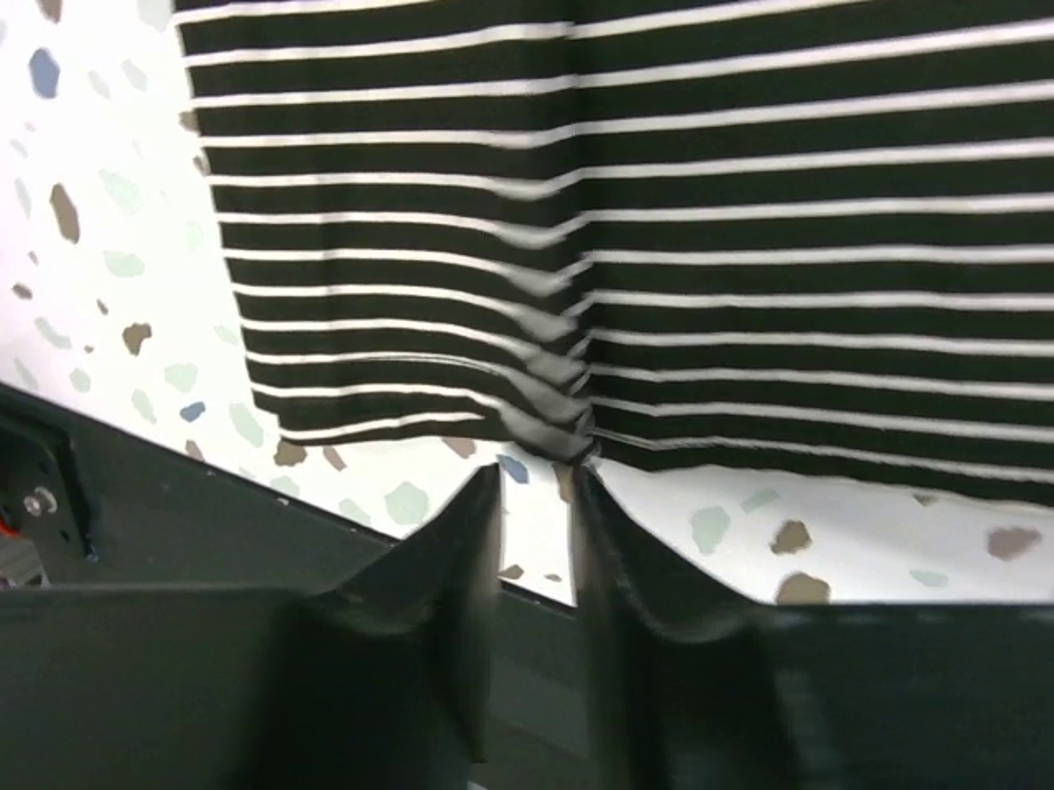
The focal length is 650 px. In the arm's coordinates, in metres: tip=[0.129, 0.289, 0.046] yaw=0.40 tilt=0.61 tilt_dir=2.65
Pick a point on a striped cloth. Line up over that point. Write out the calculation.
Striped cloth: pixel (667, 234)
Where the gripper would land: (573, 438)
Gap right in the picture ≈ 0.020 m
Gap up in the picture ≈ 0.053 m
Picture right, in the arm's axes = (cos(yaw), sin(yaw)) = (cos(0.40), sin(0.40)) = (0.921, 0.389)
Picture up, in the arm's axes = (-sin(yaw), cos(yaw)) = (-0.389, 0.921)
Move = gap right × picture right + gap up × picture up = 0.020 × (0.921, 0.389) + 0.053 × (-0.389, 0.921) = (-0.002, 0.057) m
New position = tip + move = (0.129, 0.289) + (-0.002, 0.057) = (0.127, 0.346) m
Distance to move = √((-0.002)² + 0.057²) = 0.057 m
Lined up already (within 0.02 m)? 0.057 ≥ 0.02, so no
